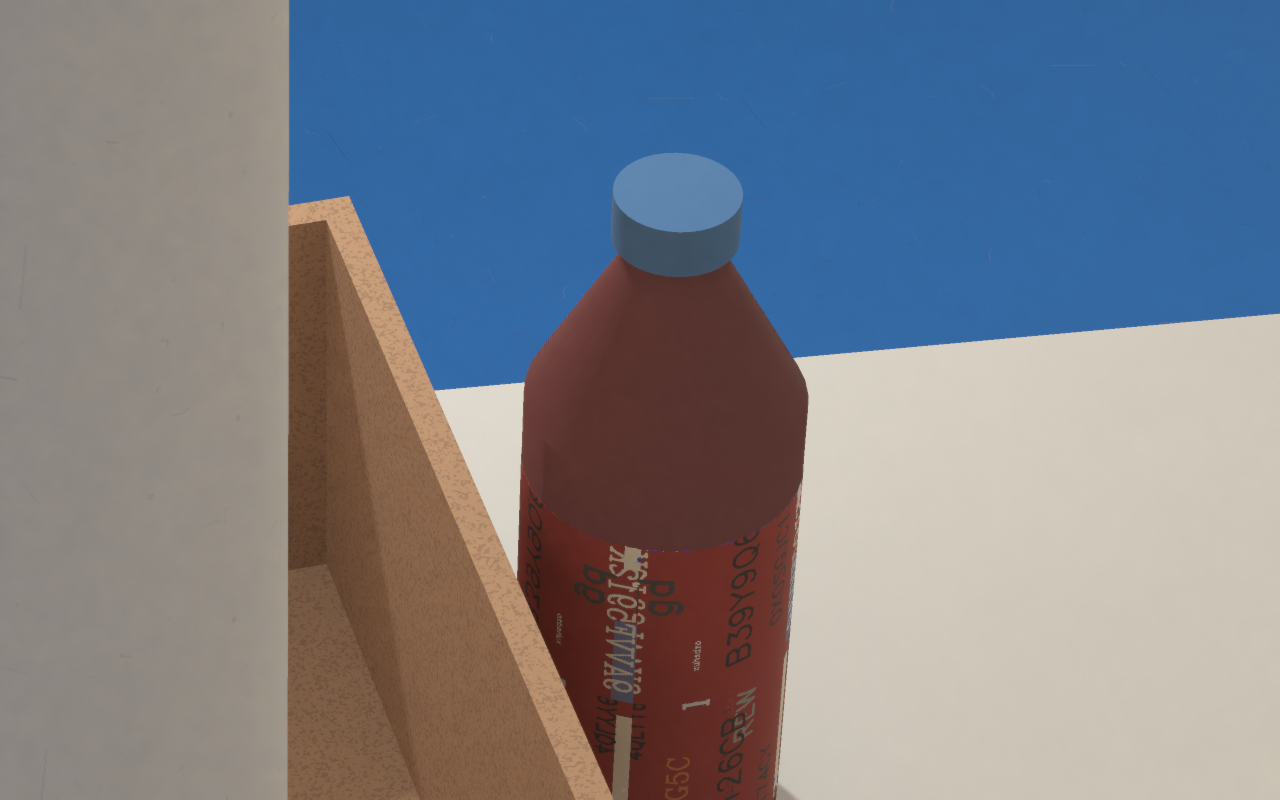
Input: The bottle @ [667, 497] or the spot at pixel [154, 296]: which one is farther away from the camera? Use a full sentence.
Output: Comparing how far the bottle @ [667, 497] and the spot at pixel [154, 296] are from the camera, the farther is the bottle @ [667, 497].
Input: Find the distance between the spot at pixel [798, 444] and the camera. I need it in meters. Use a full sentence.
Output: The estimated depth of the spot at pixel [798, 444] from the camera is 1.15 metres.
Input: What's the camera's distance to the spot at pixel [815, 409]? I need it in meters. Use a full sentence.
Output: The depth of the spot at pixel [815, 409] is 1.37 metres.
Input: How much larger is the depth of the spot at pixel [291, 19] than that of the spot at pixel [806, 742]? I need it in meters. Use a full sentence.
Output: The front-to-back separation from the spot at pixel [806, 742] back to the spot at pixel [291, 19] is 1.33 metres.
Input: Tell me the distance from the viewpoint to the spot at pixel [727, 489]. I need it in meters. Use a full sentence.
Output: In this image, the depth of the spot at pixel [727, 489] is roughly 1.14 metres.
